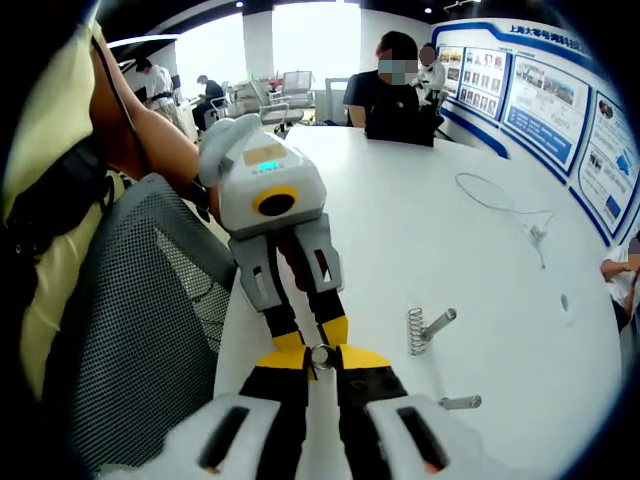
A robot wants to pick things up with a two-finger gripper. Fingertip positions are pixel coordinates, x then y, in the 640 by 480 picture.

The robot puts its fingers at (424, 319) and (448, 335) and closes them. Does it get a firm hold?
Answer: Yes

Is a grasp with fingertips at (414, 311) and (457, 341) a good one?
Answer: Yes

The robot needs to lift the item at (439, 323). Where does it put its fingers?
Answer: [[423, 315], [450, 335]]

